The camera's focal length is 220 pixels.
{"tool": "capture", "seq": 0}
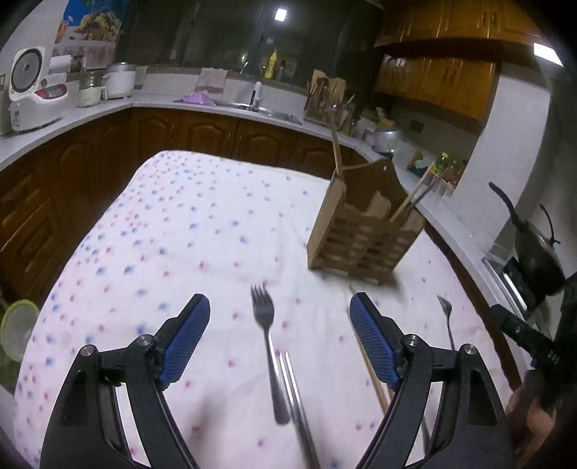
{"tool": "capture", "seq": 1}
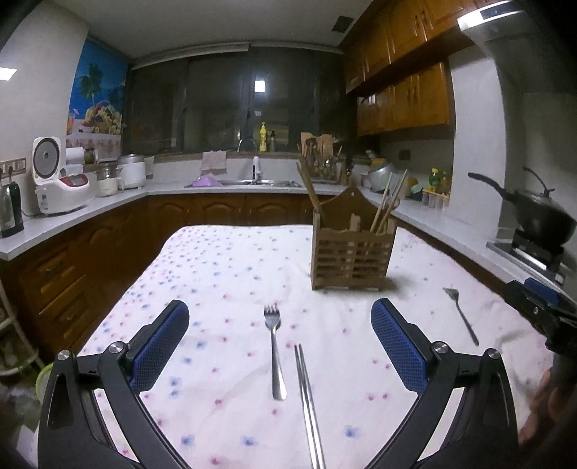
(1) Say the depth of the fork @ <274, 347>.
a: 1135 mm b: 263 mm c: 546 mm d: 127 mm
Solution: b: 263 mm
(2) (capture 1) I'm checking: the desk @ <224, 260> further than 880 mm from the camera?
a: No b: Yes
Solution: a: No
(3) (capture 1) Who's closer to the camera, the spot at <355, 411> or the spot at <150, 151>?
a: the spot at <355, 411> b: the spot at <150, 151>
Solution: a: the spot at <355, 411>
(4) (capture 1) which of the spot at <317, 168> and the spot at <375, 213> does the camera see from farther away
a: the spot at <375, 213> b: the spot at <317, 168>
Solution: b: the spot at <317, 168>
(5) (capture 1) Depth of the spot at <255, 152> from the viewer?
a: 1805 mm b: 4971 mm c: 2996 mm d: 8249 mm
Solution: a: 1805 mm
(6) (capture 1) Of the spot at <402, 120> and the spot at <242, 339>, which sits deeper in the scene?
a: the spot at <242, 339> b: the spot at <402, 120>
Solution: b: the spot at <402, 120>
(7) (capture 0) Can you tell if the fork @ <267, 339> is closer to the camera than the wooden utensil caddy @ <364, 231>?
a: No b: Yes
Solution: b: Yes
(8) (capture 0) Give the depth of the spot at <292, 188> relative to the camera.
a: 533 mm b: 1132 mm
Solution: a: 533 mm
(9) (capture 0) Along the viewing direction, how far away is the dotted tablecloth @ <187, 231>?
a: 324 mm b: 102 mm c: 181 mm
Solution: a: 324 mm
